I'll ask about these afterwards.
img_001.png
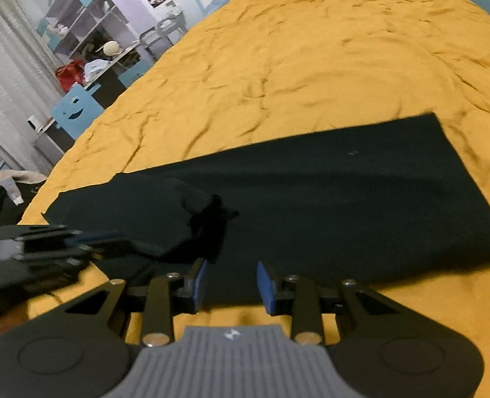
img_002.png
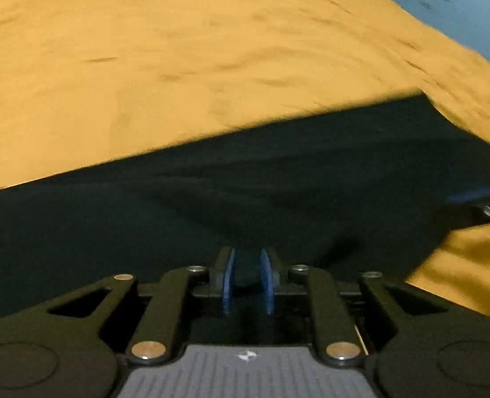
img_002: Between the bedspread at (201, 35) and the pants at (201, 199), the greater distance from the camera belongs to the bedspread.
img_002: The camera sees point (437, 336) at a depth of 0.060 m.
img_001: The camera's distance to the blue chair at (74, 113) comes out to 1.699 m.
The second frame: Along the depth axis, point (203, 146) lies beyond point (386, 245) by 0.105 m.
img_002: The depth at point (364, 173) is 0.296 m.
